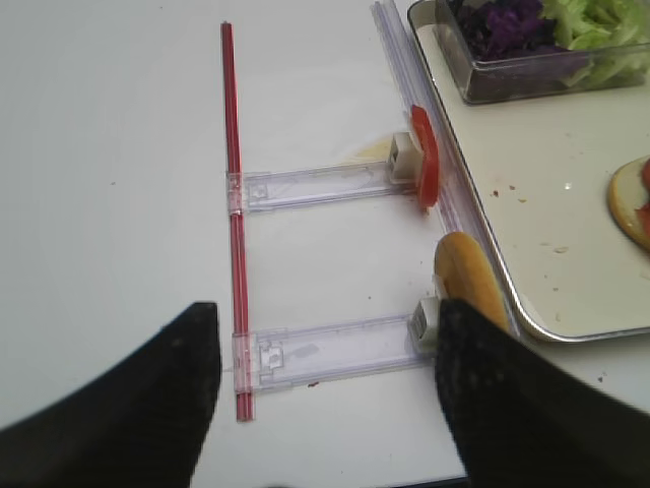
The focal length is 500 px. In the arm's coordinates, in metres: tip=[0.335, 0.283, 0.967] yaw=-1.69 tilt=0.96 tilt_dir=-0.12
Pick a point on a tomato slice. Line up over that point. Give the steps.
Tomato slice: at (427, 168)
Going straight down, the gripper lands at: (325, 465)
Gap right in the image ≈ 0.074 m
Gap up in the image ≈ 0.182 m
Image right, in the arm's axes = (cos(yaw), sin(yaw)) = (cos(-1.69), sin(-1.69)) = (-0.119, -0.993)
Image up, in the arm's axes = (-sin(yaw), cos(yaw)) = (0.993, -0.119)
Move = gap right × image right + gap up × image up = 0.074 × (-0.119, -0.993) + 0.182 × (0.993, -0.119) = (0.172, -0.095) m
Goal = tip + move = (0.335, 0.283) + (0.172, -0.095) = (0.507, 0.188) m
Length of the move = √(0.172² + (-0.095)²) = 0.196 m
Lined up before the move (within 0.02 m)? 0.196 ≥ 0.02, so no
